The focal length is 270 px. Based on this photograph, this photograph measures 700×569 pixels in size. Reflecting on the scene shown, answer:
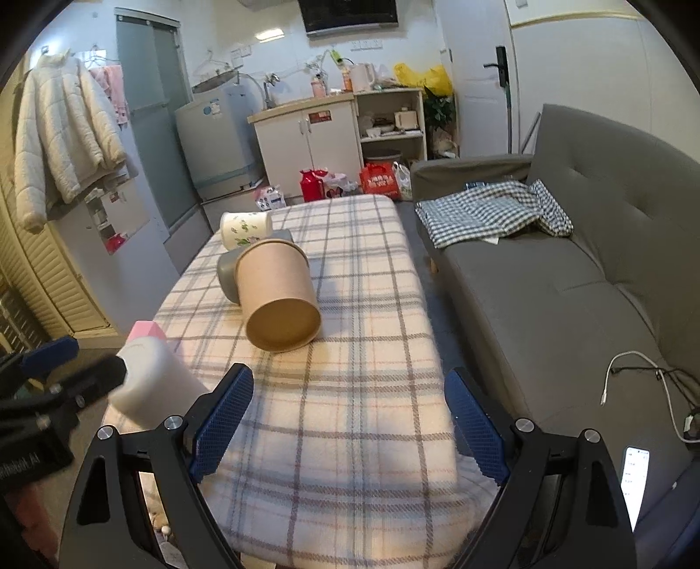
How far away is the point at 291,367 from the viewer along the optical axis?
0.250m

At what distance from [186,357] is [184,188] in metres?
1.884

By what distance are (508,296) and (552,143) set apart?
26.81 inches

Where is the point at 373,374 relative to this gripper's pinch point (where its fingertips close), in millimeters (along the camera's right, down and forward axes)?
(19, 34, 101)

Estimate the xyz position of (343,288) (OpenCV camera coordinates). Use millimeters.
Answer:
(-9, -7, 328)

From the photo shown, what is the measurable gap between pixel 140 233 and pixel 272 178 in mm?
1023

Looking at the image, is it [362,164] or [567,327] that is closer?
[567,327]

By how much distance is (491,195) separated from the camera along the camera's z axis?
81.5 cm

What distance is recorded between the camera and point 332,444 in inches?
7.28

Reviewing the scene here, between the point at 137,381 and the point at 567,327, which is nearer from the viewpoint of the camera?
the point at 137,381

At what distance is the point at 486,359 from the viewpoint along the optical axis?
19.81 inches

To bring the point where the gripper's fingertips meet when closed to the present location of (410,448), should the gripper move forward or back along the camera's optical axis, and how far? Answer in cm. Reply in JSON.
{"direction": "forward", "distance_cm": 4.4}

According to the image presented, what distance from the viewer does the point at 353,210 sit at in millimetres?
503

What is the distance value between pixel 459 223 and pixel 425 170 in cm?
30.4

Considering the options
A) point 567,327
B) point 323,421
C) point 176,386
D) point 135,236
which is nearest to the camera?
point 176,386

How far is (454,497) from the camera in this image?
13.7 centimetres

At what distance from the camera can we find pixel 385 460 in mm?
169

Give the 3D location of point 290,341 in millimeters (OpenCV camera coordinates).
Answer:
(-60, 48, 266)

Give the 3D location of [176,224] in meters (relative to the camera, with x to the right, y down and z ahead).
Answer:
(-1.182, -0.471, 1.527)

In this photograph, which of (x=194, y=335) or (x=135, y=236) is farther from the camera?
(x=135, y=236)

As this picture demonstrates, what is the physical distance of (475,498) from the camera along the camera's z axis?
13.2cm

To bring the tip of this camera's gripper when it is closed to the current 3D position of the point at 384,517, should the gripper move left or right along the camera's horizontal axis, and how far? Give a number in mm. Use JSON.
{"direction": "right", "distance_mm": 22}

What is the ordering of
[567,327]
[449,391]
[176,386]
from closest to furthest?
[449,391] → [176,386] → [567,327]

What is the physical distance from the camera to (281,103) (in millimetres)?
1741

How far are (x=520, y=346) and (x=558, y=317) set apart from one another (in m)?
0.140

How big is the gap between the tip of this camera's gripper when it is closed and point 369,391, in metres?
0.101

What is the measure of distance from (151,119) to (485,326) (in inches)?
83.29
